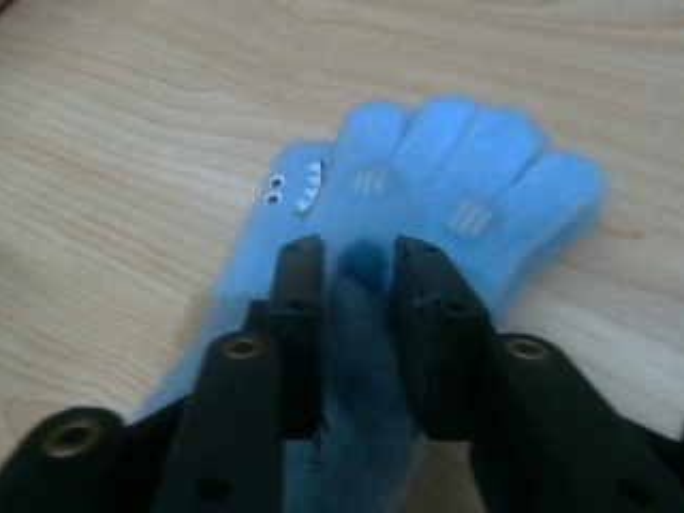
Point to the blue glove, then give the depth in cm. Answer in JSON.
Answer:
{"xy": [456, 182], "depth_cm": 11.8}

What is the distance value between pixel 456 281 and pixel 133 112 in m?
0.154

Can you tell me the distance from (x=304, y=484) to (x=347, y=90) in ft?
0.449

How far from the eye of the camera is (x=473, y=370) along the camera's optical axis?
76 millimetres

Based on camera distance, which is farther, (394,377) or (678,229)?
(678,229)

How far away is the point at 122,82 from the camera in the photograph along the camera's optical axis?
18.8 cm

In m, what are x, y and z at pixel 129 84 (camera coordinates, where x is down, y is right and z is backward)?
(-0.072, -0.088, -0.187)

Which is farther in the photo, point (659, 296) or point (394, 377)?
point (659, 296)

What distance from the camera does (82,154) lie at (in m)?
0.173

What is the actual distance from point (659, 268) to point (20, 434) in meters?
0.191

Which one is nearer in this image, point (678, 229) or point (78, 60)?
point (678, 229)

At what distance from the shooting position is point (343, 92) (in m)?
0.174

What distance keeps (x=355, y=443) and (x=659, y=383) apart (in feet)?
0.279

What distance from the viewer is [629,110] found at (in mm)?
159

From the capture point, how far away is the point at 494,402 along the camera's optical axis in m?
0.068

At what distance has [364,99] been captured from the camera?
0.172 metres

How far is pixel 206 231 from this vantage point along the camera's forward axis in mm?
154

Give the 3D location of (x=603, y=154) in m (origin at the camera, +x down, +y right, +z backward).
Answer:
(-0.032, 0.083, -0.153)
